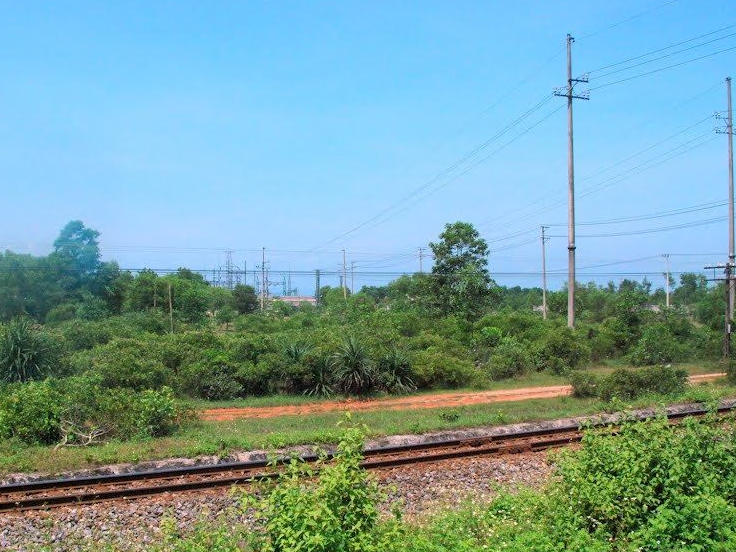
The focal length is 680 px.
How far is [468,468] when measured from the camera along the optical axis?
1106 centimetres

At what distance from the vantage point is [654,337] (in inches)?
1158

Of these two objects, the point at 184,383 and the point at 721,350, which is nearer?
the point at 184,383

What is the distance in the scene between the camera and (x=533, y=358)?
27.0m

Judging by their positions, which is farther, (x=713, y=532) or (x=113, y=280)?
(x=113, y=280)

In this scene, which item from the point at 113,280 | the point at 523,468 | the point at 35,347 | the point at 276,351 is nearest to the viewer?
the point at 523,468

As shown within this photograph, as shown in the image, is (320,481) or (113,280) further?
(113,280)

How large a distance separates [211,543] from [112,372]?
487 inches

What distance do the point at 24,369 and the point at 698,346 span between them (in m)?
28.5

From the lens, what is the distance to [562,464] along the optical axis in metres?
7.59

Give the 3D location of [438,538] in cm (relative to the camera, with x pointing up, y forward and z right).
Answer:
(-248, 637, 66)

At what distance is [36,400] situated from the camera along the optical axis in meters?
13.6

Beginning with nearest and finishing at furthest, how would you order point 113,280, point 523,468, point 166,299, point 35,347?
1. point 523,468
2. point 35,347
3. point 113,280
4. point 166,299

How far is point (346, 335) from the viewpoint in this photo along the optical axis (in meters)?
22.4

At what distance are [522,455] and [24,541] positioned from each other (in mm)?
7996

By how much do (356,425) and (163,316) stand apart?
986 inches

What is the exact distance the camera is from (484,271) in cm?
3575

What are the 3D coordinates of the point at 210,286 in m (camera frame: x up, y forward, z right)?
(-0.67, 41.83, -9.85)

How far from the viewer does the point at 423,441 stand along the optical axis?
44.4ft

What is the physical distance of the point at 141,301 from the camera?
1295 inches

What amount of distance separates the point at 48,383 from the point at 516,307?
5113 cm

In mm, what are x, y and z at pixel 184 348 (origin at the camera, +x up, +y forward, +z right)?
(-2287, 20959, -5779)

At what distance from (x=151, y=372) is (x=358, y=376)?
6.23m
